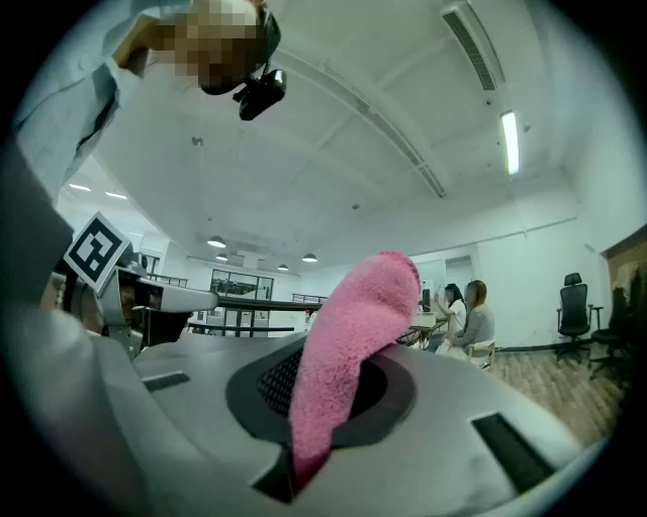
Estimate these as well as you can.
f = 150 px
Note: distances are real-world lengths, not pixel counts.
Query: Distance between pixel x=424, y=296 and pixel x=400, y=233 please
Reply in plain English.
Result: The distance is about 5.6 feet.
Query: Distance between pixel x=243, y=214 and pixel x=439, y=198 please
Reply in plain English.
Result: The distance is about 19.3 feet.
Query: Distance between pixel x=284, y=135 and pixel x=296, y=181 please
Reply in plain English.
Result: The distance is about 4.1 feet.
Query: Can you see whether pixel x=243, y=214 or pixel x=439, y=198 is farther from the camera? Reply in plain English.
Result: Pixel x=243, y=214 is the farther one.
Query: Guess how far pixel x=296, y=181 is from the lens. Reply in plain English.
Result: About 11.3 feet from the camera.
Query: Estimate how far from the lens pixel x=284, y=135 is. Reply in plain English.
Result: 7.3 feet or so.
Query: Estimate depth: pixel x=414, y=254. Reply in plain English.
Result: It's about 11.3 feet away.
